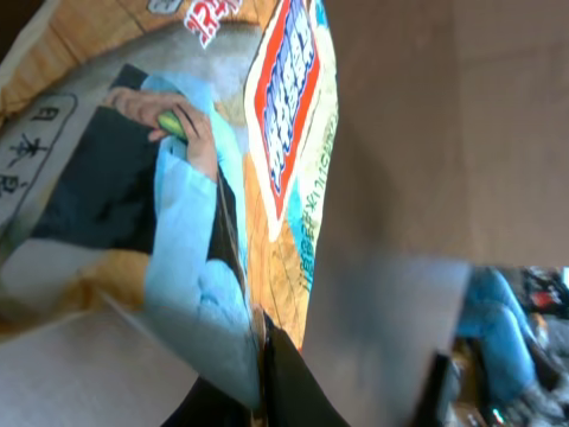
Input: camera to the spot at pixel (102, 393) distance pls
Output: Maybe 4.7 inches.
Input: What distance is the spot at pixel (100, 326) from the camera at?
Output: The depth is 4.6 inches.
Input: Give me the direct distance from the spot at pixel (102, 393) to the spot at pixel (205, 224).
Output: Around 3.3 inches.
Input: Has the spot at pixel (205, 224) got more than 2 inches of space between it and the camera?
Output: Yes.
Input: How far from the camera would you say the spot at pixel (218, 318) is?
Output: It's 2.8 inches away.
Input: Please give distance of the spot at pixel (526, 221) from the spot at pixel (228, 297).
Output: Approximately 32.6 inches.
